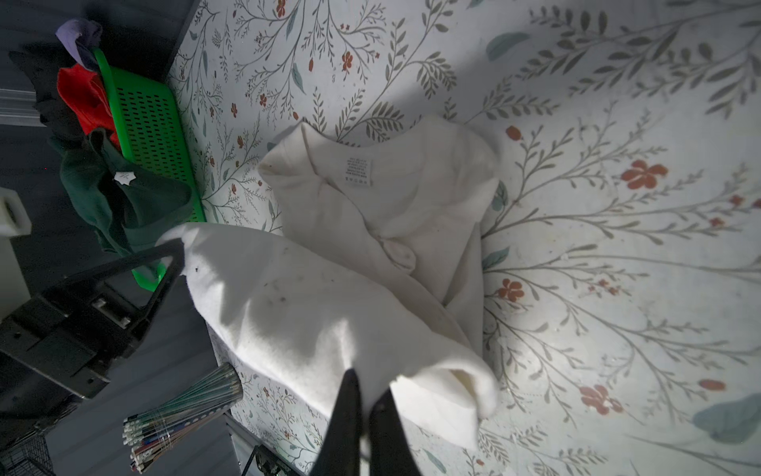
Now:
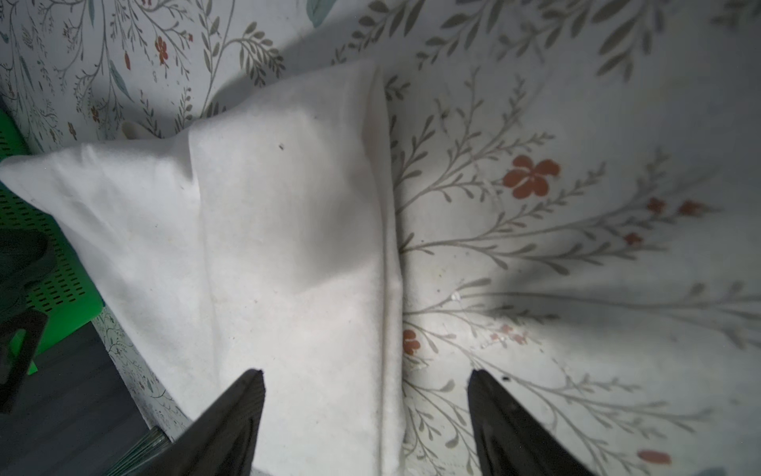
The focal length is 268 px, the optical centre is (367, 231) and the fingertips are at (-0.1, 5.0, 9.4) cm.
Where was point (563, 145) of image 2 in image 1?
[672, 156]
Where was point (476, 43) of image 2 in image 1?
[618, 85]
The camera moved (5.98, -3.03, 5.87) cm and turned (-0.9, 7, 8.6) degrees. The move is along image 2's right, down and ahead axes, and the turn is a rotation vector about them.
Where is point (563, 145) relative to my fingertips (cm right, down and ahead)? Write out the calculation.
In image 1: (672, 156)
Lens distortion: small
Corrected for the turn = (672, 156) rotated by (0.9, -7, -8.6) degrees = (595, 123)
Disparity in x = 595 - 563 = 32 px
Pixels from centre = 595 - 367 = 228 px
Depth = (focal length × move right - pixels from centre × move ahead) / disparity = (268 × 5.98 - 228 × 5.87) / 32 = (1602.64 - 1338.36) / 32 = 264.28 / 32 = 8.3 cm
Right of the camera = (x - centre x) × depth / focal length = (563 - 367) × 8.3 / 268 = 6.1 cm
Down from the camera = (y - centre y) × depth / focal length = (145 - 231) × 8.3 / 268 = -2.7 cm
Offset = (right, down, depth) - fingertips = (6.1, -2.7, 8.3) - (-0.1, 5.0, 9.4) = (6.2, -7.7, -1.1) cm
Would closing now pinch that exact spot? no
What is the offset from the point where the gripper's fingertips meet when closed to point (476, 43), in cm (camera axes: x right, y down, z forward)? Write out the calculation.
In image 1: (618, 85)
Lens distortion: small
Corrected for the turn = (618, 85) rotated by (0.9, -7, -8.6) degrees = (543, 63)
Disparity in x = 543 - 476 = 67 px
Pixels from centre = 543 - 367 = 176 px
Depth = (focal length × move right - pixels from centre × move ahead) / disparity = (268 × 5.98 - 176 × 5.87) / 67 = (1602.64 - 1033.12) / 67 = 569.52 / 67 = 8.5 cm
Right of the camera ≈ 3.5 cm
Down from the camera ≈ -5.6 cm
Offset = (right, down, depth) - fingertips = (3.5, -5.6, 8.5) - (-0.1, 5.0, 9.4) = (3.6, -10.6, -0.9) cm
Would closing now pinch that exact spot? no
